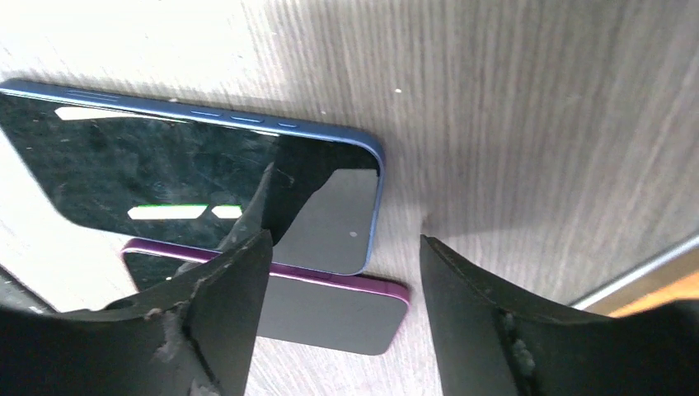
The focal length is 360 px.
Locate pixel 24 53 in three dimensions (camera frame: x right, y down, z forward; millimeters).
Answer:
(-110, -49, 119)

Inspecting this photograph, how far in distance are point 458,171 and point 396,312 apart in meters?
0.090

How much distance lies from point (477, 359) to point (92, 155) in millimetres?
153

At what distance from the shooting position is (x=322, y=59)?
0.108 meters

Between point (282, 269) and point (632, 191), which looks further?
point (282, 269)

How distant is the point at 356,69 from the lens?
0.109m

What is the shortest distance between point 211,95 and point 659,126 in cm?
14.3

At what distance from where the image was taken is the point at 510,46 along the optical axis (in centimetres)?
9.8

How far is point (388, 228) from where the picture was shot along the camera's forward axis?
153mm

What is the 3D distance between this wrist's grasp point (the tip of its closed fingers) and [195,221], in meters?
0.066

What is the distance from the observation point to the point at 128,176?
0.144 metres

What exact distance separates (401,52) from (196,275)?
0.279ft

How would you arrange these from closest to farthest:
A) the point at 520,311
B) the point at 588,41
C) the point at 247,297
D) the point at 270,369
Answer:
the point at 520,311 < the point at 588,41 < the point at 247,297 < the point at 270,369

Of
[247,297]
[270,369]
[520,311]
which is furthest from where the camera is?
[270,369]

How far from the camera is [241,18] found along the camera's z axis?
0.103 meters

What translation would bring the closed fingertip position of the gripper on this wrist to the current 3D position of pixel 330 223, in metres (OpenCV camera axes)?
(-0.006, -0.007, -0.003)

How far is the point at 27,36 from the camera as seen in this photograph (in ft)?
0.378

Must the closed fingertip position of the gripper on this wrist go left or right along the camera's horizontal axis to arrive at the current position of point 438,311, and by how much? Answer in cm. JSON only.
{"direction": "right", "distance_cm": 3.1}

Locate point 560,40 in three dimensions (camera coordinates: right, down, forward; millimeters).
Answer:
(57, -43, 96)

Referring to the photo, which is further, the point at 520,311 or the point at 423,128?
the point at 423,128

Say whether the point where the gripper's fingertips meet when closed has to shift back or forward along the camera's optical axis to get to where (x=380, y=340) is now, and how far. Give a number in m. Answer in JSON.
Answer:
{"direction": "forward", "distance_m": 0.056}

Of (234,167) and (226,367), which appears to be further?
(234,167)

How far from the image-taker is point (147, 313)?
0.206 feet

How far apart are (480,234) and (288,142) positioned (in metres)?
0.087

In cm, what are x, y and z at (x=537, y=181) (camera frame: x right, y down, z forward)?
(6.6, -0.6, 12.7)

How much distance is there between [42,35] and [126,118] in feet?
0.109

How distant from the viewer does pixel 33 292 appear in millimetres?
240
